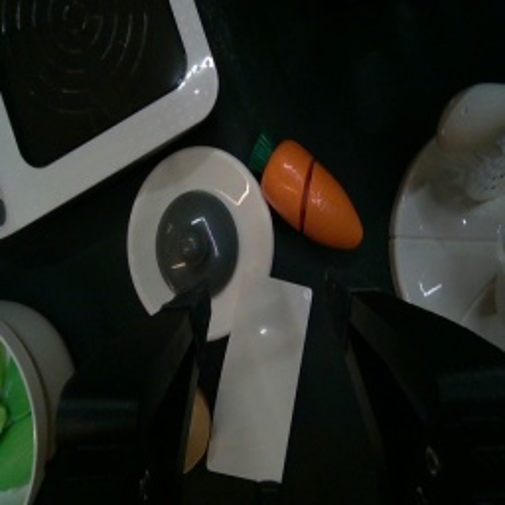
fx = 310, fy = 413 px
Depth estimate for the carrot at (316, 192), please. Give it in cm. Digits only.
19.9

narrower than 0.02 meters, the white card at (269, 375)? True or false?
False.

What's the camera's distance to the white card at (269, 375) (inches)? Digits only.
8.5

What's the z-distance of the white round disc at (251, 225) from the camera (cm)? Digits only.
21.4

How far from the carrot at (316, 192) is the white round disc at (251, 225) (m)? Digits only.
0.047

